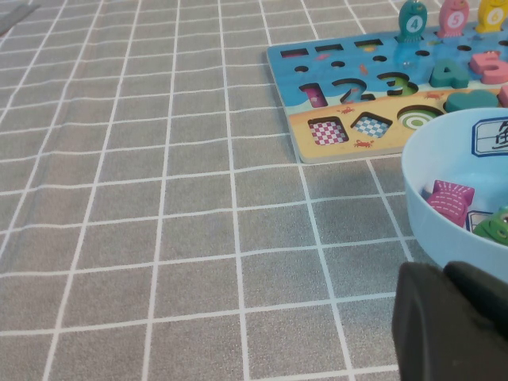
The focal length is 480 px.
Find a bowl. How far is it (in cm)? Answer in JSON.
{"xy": [459, 148], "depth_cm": 32.3}
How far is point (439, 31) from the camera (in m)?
0.518
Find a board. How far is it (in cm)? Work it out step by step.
Pixel: (357, 94)
Endpoints: (283, 105), (481, 81)
Apparent size = sqrt((481 - 283)**2 + (105 - 81)**2) = 199 px
True size ~ 18.0 cm
Depth = focal length * true size / apparent size = 480 * 18.0 / 199 = 43.4 cm
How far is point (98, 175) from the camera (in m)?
0.389
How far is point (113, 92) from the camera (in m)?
0.494
